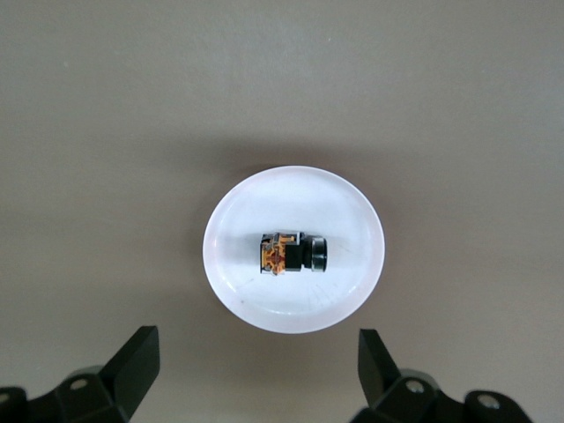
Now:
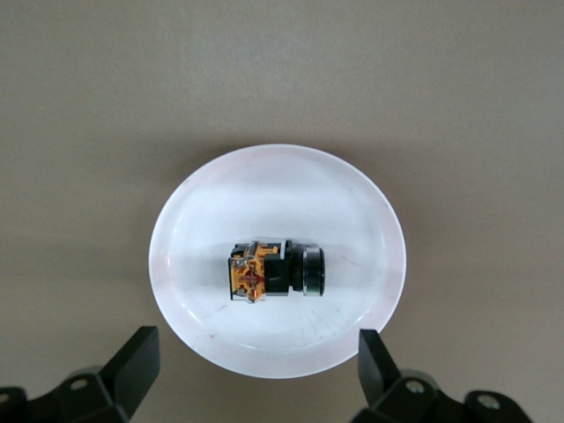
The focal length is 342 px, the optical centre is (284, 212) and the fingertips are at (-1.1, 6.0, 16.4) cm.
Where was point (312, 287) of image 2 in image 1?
[318, 266]
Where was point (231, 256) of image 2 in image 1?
[261, 242]
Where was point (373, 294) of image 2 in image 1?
[360, 274]
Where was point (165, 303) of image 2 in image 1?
[212, 276]
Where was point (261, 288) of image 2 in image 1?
[282, 265]
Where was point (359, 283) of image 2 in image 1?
[351, 265]
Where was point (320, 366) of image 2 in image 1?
[320, 325]
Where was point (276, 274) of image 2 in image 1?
[293, 256]
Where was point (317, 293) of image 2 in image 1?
[321, 270]
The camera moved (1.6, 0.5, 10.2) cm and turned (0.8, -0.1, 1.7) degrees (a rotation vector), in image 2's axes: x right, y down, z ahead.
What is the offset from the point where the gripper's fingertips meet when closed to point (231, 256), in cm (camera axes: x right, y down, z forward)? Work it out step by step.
Match in image 1: (261, 242)
Lens distortion: small
With the camera's turn undone = (261, 242) rotated by (-0.8, 0.1, -1.7) degrees = (263, 247)
Shift in x = 263 - 231 = 32 px
Pixels from centre = 263 - 284 = -21 px
Depth = (focal length × move right - pixels from centre × move ahead) / shift = (342 × 1.6 - (-21) × 10.2) / 32 = (547.2 - (-214.2)) / 32 = 761.4 / 32 = 23.8 cm
Right of the camera = (x - centre x) × depth / focal length = (231 - 284) × 23.8 / 342 = -3.7 cm
Down from the camera = (y - centre y) × depth / focal length = (256 - 212) × 23.8 / 342 = 3.1 cm
From the fingertips = (right, down, depth) - fingertips = (-3.7, 3.1, 23.8) - (-1.1, 6.0, 16.4) = (-2.6, -2.9, 7.4) cm
Between the fingers? no
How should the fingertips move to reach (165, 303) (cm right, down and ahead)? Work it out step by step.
Match in image 1: (212, 276)
Lens distortion: small
With the camera's turn undone = (212, 276) rotated by (-0.8, 0.1, -1.7) degrees = (214, 283)
Shift in x = 214 - 165 = 49 px
Pixels from centre = 214 - 284 = -70 px
Depth = (focal length × move right - pixels from centre × move ahead) / shift = (342 × 1.6 - (-70) × 10.2) / 49 = (547.2 - (-714)) / 49 = 1261.2 / 49 = 25.7 cm
Right of the camera = (x - centre x) × depth / focal length = (165 - 284) × 25.7 / 342 = -8.9 cm
Down from the camera = (y - centre y) × depth / focal length = (303 - 212) × 25.7 / 342 = 6.8 cm
From the fingertips = (right, down, depth) - fingertips = (-8.9, 6.8, 25.7) - (-1.1, 6.0, 16.4) = (-7.8, 0.8, 9.3) cm
Between the fingers? no
